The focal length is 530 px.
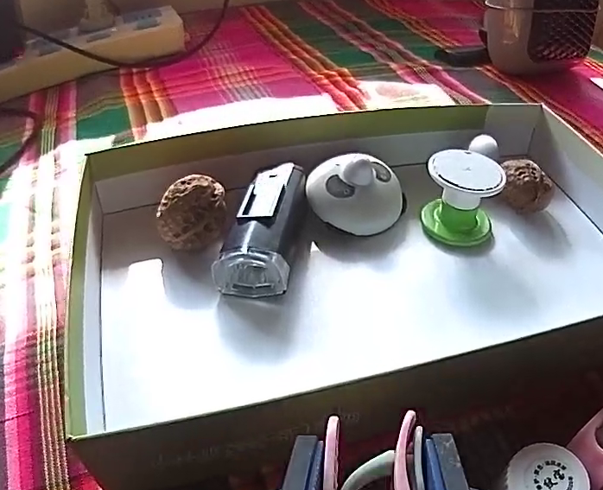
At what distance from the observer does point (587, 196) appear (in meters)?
0.248

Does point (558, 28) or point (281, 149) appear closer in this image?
point (281, 149)

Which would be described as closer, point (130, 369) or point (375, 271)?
point (130, 369)

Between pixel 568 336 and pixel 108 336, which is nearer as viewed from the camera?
pixel 568 336

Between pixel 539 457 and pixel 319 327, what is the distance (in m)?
0.092

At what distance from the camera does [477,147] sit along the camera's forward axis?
9.98 inches

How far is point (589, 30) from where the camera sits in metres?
0.389

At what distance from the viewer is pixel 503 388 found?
16.3 cm

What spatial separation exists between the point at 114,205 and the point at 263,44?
0.807ft

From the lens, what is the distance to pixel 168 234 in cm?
21.6

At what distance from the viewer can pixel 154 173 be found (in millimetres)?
243

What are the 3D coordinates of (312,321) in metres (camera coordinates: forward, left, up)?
(0.198, -0.004, -0.029)

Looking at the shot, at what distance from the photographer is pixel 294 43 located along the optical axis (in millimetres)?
437

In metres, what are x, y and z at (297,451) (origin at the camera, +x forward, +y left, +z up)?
(0.108, 0.001, -0.044)

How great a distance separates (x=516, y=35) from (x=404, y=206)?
8.80 inches

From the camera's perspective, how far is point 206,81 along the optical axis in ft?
1.215

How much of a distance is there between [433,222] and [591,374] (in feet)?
0.319
